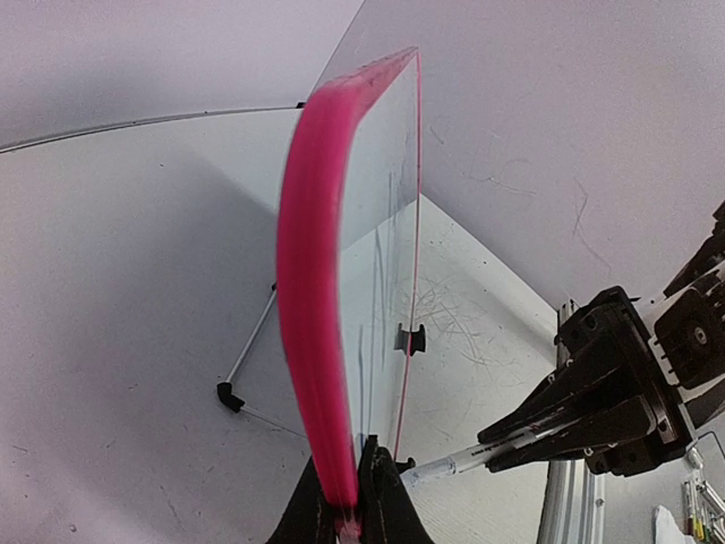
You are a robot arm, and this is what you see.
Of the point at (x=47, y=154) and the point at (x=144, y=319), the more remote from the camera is the point at (x=47, y=154).
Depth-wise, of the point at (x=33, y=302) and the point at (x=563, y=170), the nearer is the point at (x=33, y=302).
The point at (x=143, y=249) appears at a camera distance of 33.1 centimetres.
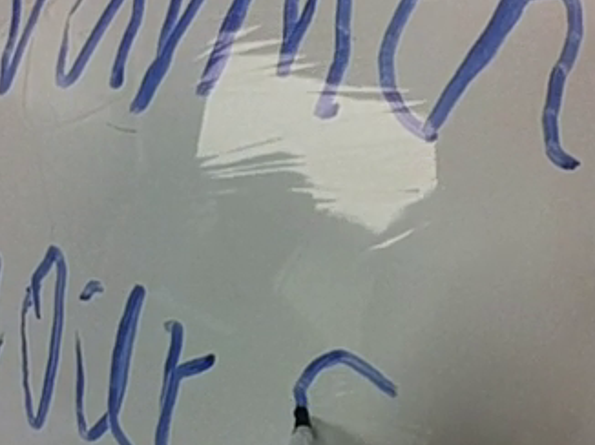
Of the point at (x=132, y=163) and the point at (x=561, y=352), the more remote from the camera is the point at (x=132, y=163).
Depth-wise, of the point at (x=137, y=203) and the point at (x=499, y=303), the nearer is the point at (x=499, y=303).
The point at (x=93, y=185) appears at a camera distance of 14.3 centimetres.
